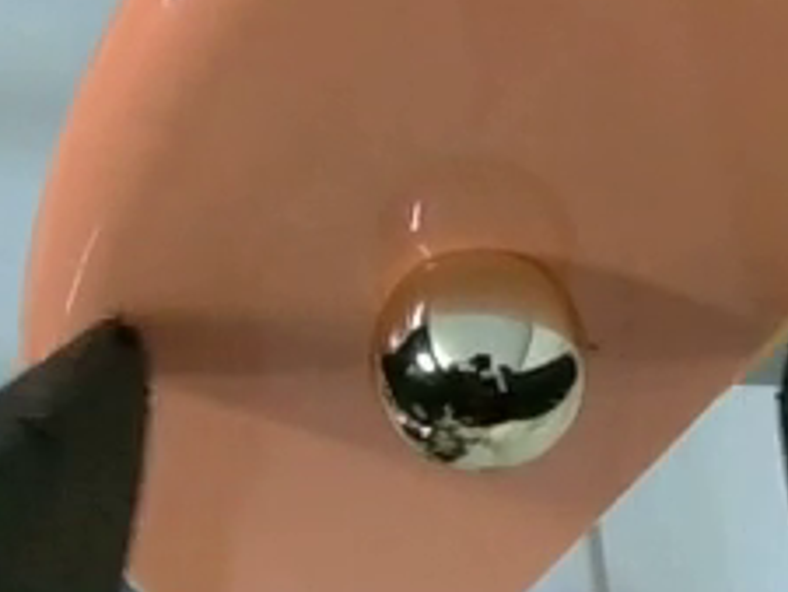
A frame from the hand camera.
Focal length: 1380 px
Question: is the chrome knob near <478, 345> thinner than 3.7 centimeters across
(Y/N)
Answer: Y

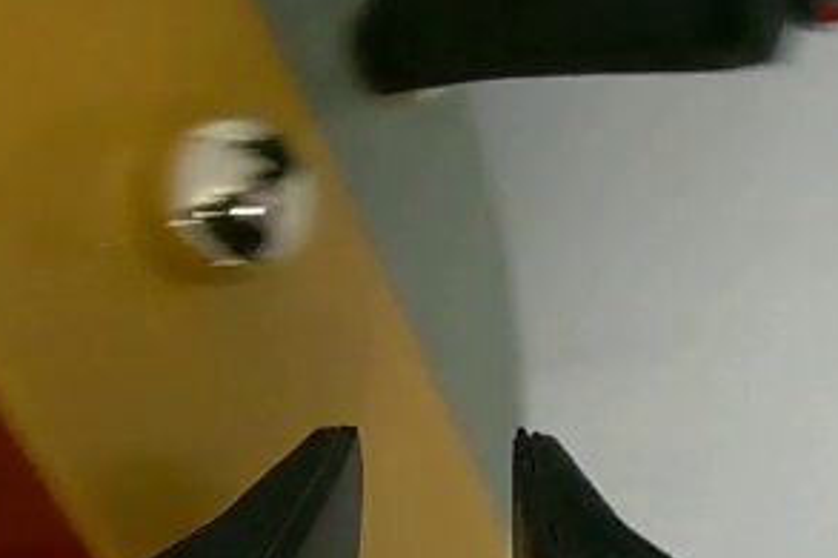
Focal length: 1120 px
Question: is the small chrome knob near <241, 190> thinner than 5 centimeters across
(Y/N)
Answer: Y

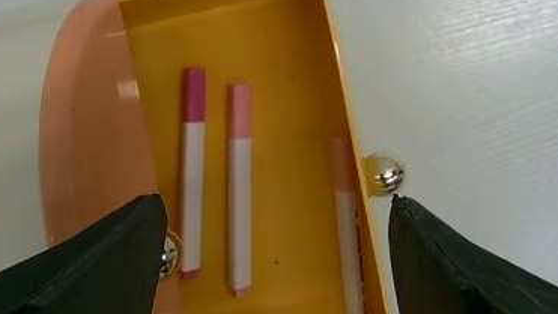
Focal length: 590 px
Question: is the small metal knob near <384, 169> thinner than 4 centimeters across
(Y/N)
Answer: Y

